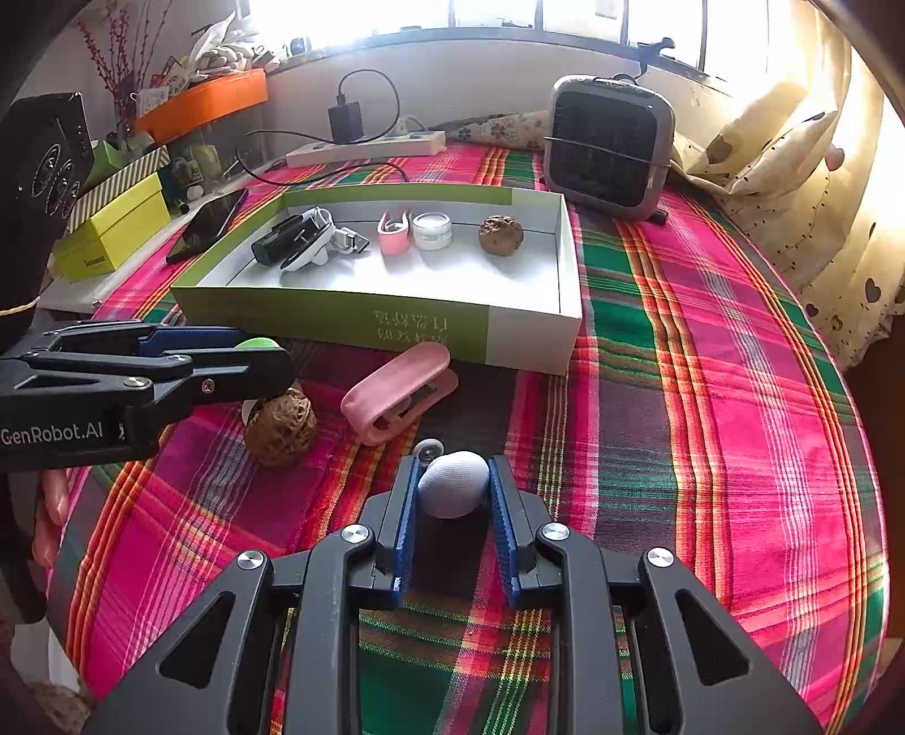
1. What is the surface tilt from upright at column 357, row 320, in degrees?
0
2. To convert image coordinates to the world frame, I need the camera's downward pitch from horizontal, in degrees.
49
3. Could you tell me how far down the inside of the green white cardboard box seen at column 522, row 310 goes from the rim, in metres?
0.036
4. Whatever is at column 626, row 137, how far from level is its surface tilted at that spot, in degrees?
86
